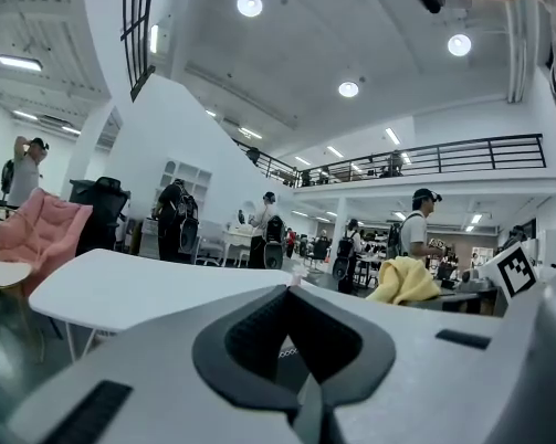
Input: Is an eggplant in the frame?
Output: No
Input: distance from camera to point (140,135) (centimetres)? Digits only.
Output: 244
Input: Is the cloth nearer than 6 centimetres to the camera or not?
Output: No
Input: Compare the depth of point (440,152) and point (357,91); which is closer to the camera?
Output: point (440,152)
